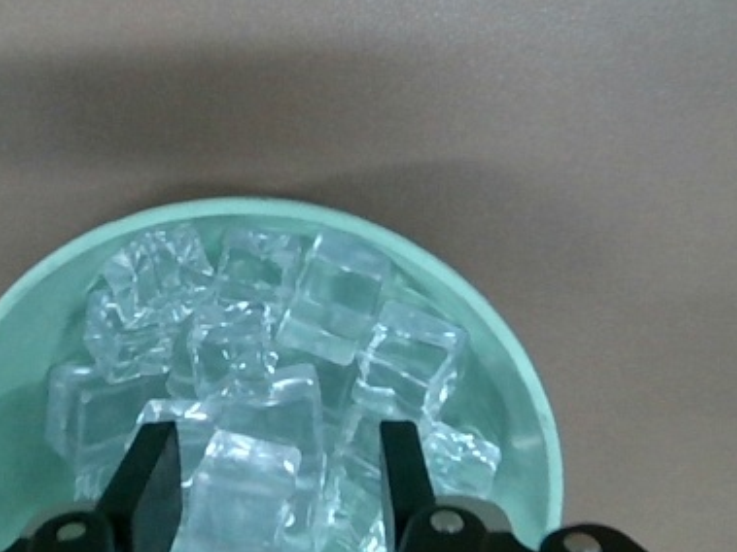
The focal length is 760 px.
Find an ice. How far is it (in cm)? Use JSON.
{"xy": [329, 319], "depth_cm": 18.4}
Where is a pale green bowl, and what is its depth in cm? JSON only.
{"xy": [0, 477], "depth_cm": 17.6}
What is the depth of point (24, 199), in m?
0.20
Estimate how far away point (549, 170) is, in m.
0.20
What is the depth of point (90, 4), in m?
0.19
